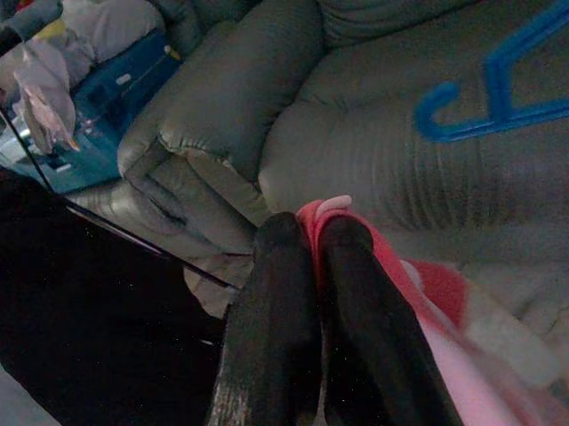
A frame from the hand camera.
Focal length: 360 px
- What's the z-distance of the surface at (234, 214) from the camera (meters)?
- 0.94 m
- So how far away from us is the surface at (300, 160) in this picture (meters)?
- 0.64 m
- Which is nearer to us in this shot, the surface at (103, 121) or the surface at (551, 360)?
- The surface at (551, 360)
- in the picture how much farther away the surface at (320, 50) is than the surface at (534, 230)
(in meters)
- 0.36 m
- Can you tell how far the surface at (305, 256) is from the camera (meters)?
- 0.07 m
